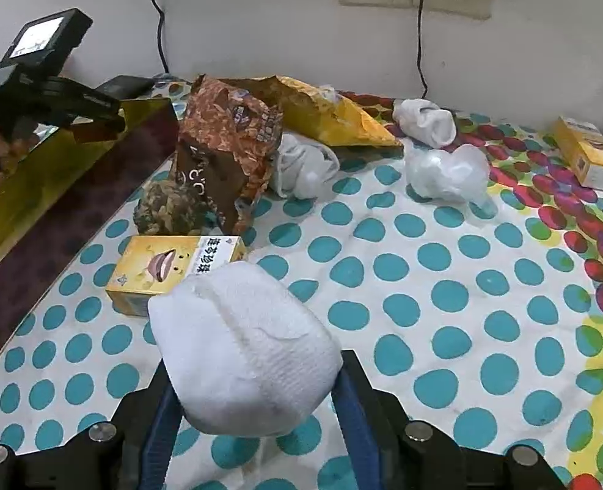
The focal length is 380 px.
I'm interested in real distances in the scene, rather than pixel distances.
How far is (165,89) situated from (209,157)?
1.110 ft

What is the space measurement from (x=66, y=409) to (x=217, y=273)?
0.17m

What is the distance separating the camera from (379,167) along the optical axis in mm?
322

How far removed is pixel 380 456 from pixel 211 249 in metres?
0.19

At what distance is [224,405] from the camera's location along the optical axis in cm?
9.3

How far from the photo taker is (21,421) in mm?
182

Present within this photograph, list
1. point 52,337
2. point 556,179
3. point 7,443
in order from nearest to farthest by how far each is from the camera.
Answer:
point 7,443
point 52,337
point 556,179

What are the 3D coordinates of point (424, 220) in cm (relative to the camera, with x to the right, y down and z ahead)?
(9.3, -1.8, 27.1)

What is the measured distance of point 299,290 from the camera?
24.1 centimetres

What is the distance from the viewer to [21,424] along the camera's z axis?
0.18 meters

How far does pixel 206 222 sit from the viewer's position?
29.8cm

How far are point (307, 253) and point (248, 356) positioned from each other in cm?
17.0

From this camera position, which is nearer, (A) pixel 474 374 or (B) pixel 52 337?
(A) pixel 474 374

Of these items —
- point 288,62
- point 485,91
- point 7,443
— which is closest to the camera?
point 7,443

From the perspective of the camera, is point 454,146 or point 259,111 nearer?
point 259,111

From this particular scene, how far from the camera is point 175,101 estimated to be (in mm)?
503

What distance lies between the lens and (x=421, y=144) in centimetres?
34.2

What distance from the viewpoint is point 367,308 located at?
224 mm

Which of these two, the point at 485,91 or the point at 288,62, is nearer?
the point at 485,91

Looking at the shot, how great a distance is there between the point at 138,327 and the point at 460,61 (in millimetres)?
402

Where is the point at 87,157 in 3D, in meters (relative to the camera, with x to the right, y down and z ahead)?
(-0.270, -0.115, 0.415)

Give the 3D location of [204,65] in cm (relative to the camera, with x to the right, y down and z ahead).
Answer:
(-14.0, -27.4, 51.0)

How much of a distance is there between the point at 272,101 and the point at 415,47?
22.7 centimetres
